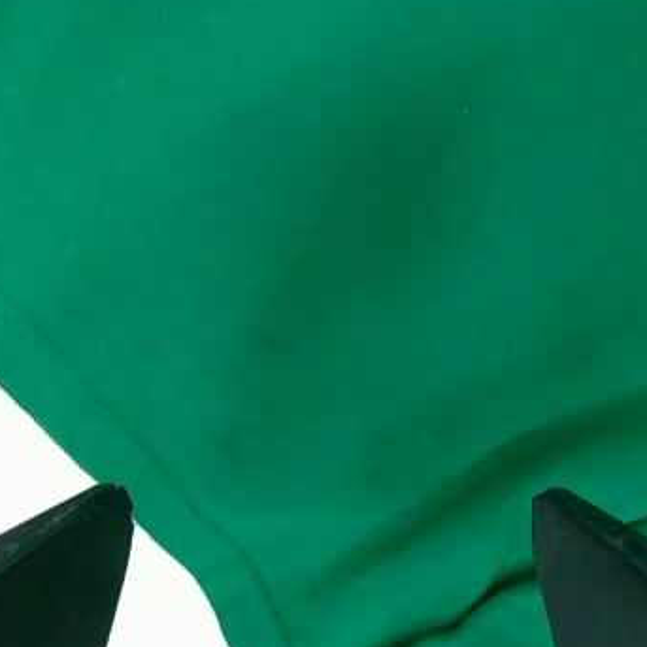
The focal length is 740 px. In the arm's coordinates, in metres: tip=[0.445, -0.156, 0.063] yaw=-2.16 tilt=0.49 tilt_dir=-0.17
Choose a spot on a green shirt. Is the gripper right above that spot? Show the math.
Green shirt: at (370, 325)
Where the gripper would land: (373, 395)
Offset right in the picture ~ -0.001 m
Offset up in the picture ~ 0.019 m
Picture right, in the arm's axes = (cos(yaw), sin(yaw)) = (cos(-2.16), sin(-2.16)) = (-0.556, -0.831)
Picture up, in the arm's axes = (-sin(yaw), cos(yaw)) = (0.831, -0.556)
Move = offset right * picture right + offset up * picture up = -0.001 * (-0.556, -0.831) + 0.019 * (0.831, -0.556) = (0.016, -0.010) m
Goal = tip + move = (0.445, -0.156) + (0.016, -0.010) = (0.461, -0.166) m
Length of the move = sqrt(0.016**2 + (-0.010)**2) = 0.019 m
Lined up (within 0.02 m)? 0.019 < 0.02, so yes
